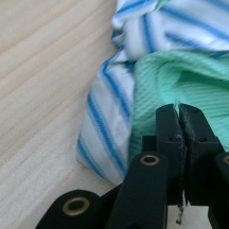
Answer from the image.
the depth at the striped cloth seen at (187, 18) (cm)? That's 12.3 centimeters.
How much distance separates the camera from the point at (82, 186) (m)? Around 0.118 meters.
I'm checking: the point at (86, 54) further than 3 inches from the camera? yes
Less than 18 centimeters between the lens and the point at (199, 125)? yes
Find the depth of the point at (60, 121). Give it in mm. The point at (60, 121) sits about 131 millimeters away.
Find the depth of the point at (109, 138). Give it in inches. Its depth is about 3.9 inches.
